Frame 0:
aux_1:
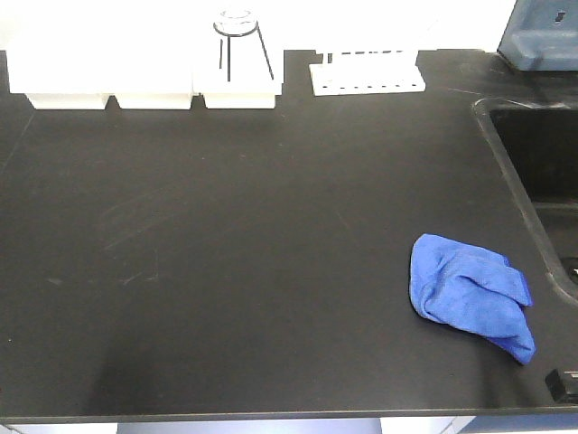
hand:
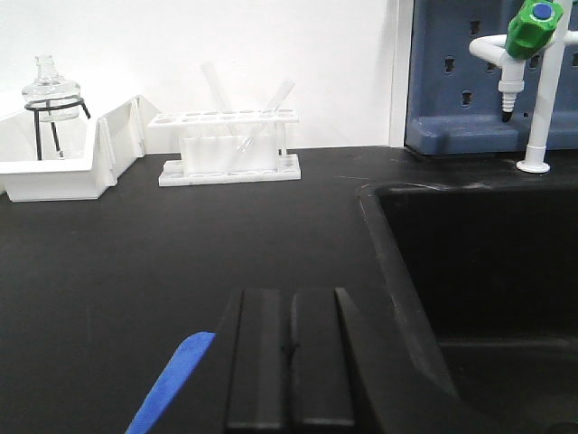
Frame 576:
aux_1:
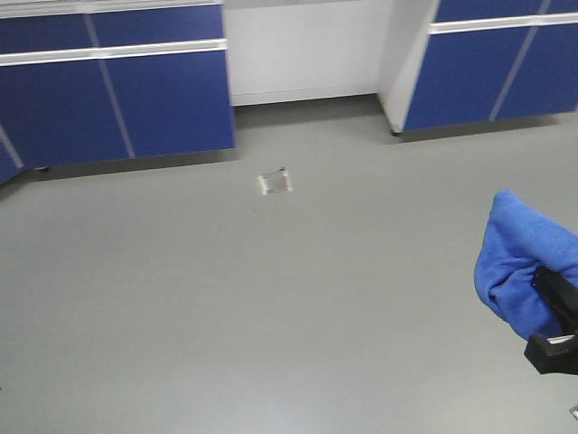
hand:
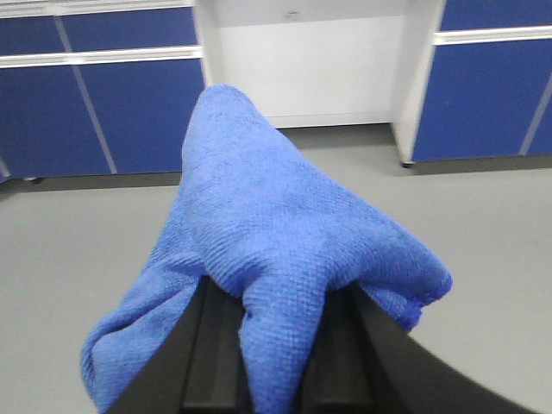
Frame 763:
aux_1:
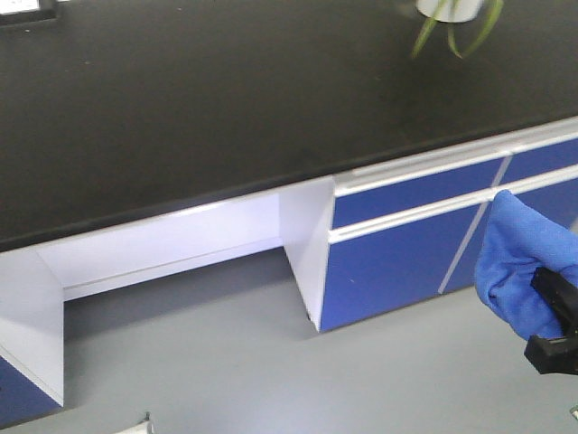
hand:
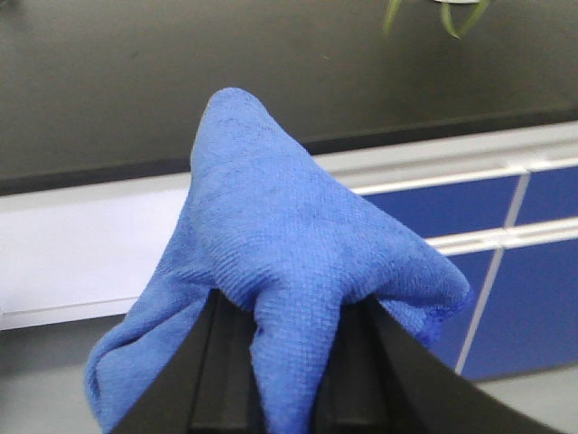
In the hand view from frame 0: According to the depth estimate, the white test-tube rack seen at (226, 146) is 69.2 cm from the camera.
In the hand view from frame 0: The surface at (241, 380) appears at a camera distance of 7.9 cm.
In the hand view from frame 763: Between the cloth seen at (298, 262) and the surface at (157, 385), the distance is 3.7 cm.
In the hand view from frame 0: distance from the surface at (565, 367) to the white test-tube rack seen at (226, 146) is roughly 61.1 cm
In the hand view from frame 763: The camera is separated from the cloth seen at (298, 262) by 9.7 cm.
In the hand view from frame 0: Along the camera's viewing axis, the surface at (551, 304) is 70.0 cm out.
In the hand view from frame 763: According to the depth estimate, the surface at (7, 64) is 71.2 cm from the camera.
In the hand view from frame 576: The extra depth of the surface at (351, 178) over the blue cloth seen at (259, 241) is 152.0 cm.
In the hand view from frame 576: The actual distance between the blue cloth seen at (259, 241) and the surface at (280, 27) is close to 159.9 cm.
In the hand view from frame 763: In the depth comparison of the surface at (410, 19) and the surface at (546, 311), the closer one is the surface at (410, 19).
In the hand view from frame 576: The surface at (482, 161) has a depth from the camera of 164.8 cm.
